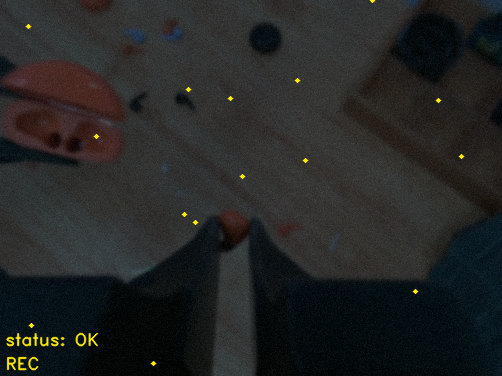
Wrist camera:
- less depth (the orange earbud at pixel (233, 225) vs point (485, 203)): The orange earbud at pixel (233, 225)
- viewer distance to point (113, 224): 0.397 meters
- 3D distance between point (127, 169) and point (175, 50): 0.196 meters
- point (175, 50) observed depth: 0.460 meters
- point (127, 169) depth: 0.414 meters
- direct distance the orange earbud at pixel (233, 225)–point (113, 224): 0.312 meters
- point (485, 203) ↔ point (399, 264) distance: 0.153 meters
